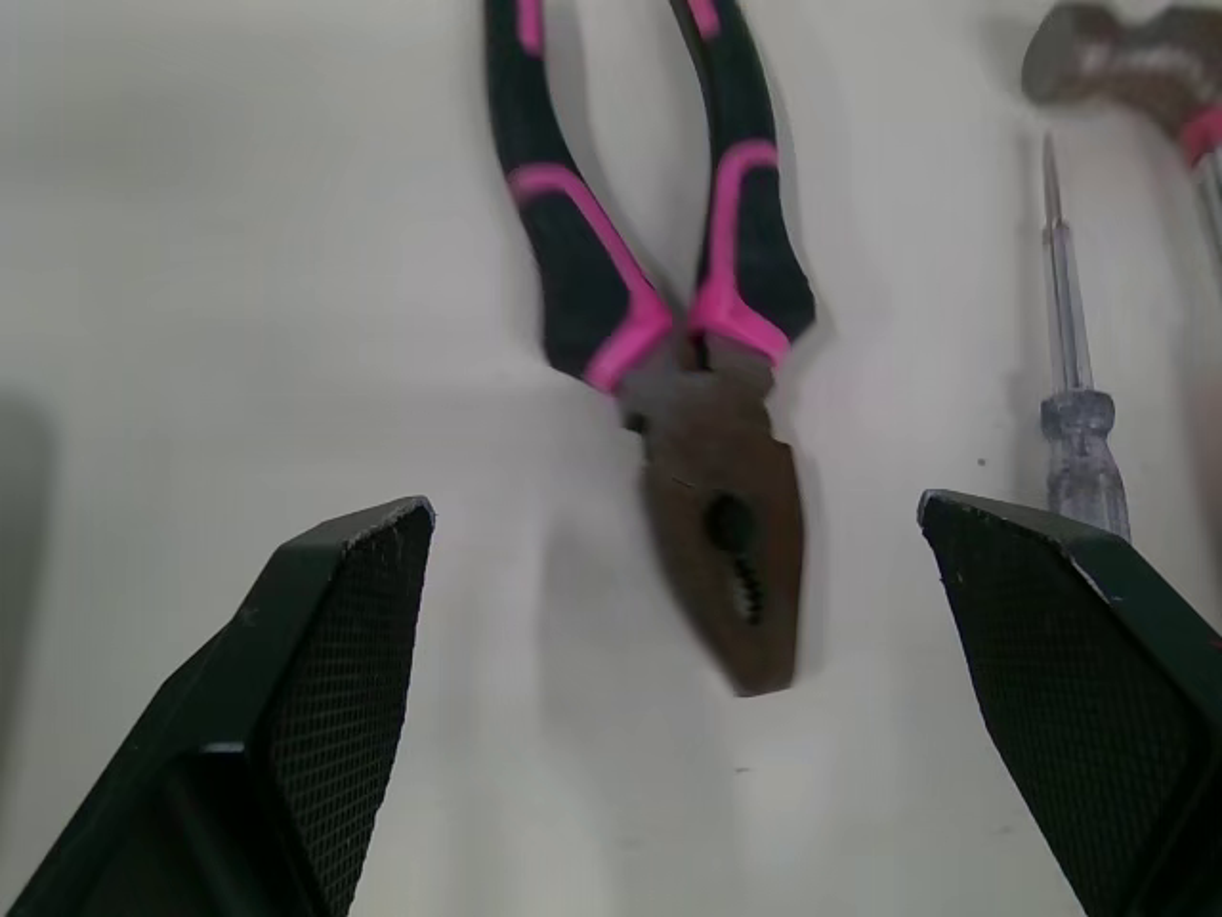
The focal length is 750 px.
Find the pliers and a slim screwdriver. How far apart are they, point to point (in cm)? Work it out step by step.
Pliers: pixel (690, 386), depth ≈ 13.1 cm
Slim screwdriver: pixel (1079, 415), depth ≈ 14.0 cm
Gap in the image plane ≈ 7.5 cm
Depth gap = 14.0 − 13.1 = 0.9 cm
Straight-line distance = √(gap in the image plane² + depth gap²) = √(7.5² + 0.9²) = 7.6 cm
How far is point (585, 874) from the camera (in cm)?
12.0
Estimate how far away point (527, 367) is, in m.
0.14
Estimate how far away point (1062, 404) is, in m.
0.14
